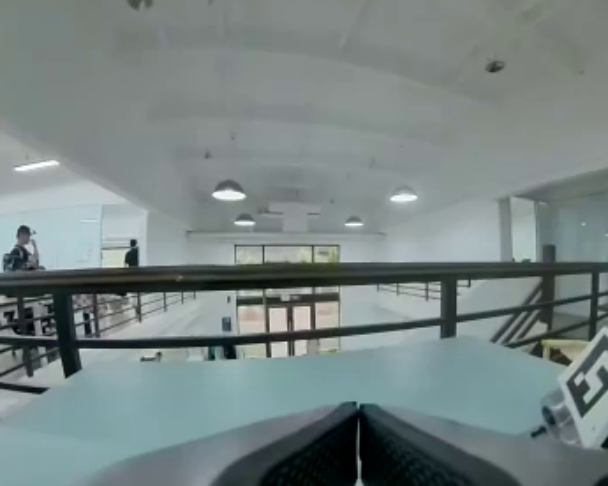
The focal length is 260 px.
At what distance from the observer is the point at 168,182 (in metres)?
5.187

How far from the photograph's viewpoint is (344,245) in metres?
6.169

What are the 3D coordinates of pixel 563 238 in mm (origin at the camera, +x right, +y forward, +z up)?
(4719, 3581, 215)

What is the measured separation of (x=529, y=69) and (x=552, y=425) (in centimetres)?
431.1

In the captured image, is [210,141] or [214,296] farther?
[214,296]

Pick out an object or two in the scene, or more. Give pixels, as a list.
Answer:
- dark railing (323, 286)

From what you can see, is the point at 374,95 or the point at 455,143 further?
the point at 455,143

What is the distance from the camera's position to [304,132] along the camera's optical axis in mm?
4652

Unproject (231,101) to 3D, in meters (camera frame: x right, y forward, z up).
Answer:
(-1.133, 3.920, 2.148)

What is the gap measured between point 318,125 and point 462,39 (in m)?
2.569

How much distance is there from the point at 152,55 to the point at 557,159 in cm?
531.1

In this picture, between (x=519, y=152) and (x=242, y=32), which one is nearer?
(x=242, y=32)

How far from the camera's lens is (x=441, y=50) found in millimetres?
2647

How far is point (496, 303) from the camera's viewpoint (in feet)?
8.499

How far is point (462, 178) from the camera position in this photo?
4.428 metres

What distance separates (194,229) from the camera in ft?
20.886

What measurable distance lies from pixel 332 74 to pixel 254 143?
6.860ft

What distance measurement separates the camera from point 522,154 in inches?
123.45
